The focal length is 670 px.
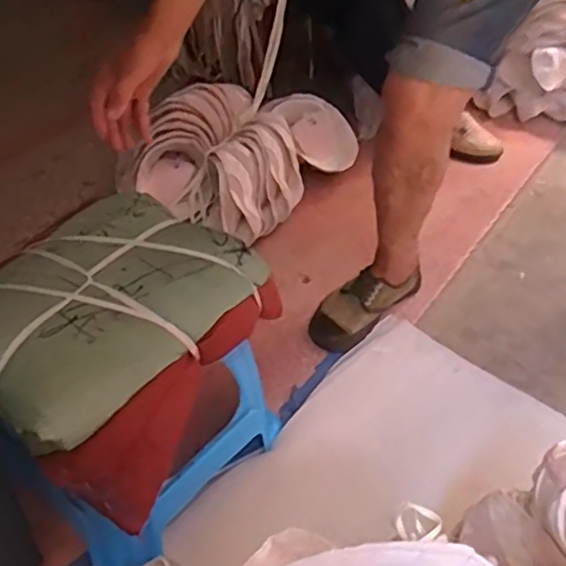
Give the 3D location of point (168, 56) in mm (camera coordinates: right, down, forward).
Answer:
(-144, -285, 828)

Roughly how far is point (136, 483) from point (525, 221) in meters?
1.013

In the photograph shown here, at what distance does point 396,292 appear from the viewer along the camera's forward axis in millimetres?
1142

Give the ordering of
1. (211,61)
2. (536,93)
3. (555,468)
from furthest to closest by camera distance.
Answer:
(211,61), (536,93), (555,468)

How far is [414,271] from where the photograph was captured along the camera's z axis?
1162 millimetres

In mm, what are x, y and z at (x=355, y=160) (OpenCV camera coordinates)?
(163, -277, 1490)

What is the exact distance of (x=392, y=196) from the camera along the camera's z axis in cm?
100.5

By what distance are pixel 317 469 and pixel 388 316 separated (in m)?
0.361

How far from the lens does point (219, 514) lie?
87.5 centimetres

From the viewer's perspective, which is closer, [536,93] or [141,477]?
[141,477]

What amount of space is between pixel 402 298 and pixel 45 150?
896mm

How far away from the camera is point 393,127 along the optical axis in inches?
34.19

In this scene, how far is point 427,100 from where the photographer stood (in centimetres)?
84.0

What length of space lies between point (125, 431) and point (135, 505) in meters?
0.073

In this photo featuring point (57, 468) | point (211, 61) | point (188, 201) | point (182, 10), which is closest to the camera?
point (57, 468)

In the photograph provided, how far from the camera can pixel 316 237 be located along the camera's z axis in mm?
1337

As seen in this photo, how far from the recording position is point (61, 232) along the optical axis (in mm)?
843

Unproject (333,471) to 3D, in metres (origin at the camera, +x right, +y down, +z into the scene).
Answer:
(0.065, 0.241, 0.868)

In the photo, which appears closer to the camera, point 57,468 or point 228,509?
point 57,468

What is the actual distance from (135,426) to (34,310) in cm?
16.6

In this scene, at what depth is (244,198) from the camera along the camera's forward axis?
4.174ft

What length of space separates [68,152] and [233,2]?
528mm

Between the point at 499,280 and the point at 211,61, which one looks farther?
the point at 211,61
